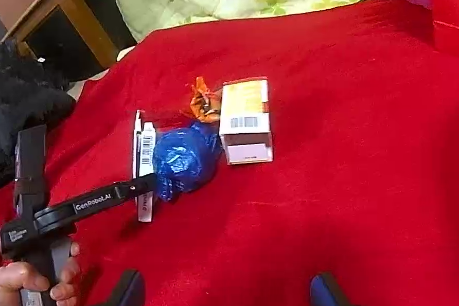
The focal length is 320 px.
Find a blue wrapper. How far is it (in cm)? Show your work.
Location: (186, 155)
Edges: (175, 129), (196, 188)
Size in the image = sqrt((196 - 175)^2 + (188 - 129)^2) = 63 px
True size: about 6.7 cm
Distance from the camera = focal length * true size / size in the image = 320 * 6.7 / 63 = 34.0 cm
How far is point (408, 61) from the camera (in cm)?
31.8
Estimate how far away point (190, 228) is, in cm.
31.2
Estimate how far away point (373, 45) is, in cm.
38.3
